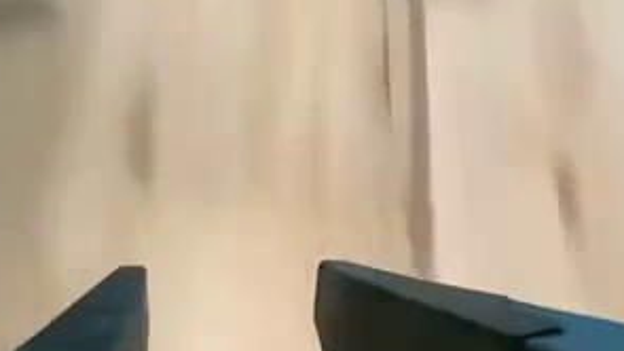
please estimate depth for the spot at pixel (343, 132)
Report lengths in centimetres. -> 32.6 centimetres
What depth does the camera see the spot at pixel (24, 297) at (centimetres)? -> 30.5 centimetres
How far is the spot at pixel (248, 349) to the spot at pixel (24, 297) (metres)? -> 0.112 metres
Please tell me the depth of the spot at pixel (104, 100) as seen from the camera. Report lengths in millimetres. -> 356 millimetres
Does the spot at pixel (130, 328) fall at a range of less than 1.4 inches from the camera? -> nope
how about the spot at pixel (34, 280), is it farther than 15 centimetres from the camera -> yep
